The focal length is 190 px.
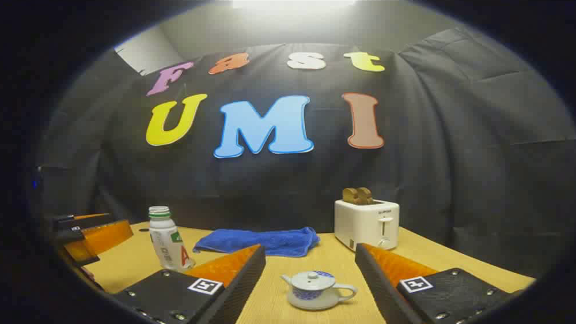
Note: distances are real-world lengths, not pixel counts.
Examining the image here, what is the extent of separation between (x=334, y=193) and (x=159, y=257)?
1.905 ft

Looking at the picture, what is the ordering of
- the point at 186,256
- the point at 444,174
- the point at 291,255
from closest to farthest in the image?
the point at 186,256 < the point at 291,255 < the point at 444,174

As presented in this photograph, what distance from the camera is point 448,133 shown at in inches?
18.89

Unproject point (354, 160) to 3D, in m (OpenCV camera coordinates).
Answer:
(0.247, -0.010, 0.650)

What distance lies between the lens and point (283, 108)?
71.0 cm

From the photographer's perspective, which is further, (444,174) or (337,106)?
(337,106)

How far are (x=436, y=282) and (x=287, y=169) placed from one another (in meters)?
0.612

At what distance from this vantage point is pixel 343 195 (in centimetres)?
55.7

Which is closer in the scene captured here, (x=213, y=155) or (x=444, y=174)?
(x=444, y=174)

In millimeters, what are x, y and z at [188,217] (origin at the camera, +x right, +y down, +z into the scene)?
(-435, 254, 669)

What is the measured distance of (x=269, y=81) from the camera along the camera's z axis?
796 millimetres

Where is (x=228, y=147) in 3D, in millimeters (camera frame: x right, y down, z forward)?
(-233, -69, 688)

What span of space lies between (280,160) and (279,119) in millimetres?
185

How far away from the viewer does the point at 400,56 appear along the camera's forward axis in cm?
77.8

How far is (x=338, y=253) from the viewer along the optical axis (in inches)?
16.84

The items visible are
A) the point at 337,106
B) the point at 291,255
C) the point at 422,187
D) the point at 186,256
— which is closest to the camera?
the point at 186,256

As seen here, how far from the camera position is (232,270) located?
90 millimetres

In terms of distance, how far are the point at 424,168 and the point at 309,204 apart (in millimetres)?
476

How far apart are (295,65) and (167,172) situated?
33.59 inches

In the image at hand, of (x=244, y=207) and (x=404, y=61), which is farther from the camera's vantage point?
(x=404, y=61)

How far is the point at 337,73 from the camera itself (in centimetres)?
78.7

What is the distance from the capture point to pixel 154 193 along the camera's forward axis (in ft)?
2.210

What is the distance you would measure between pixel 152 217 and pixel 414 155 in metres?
0.817
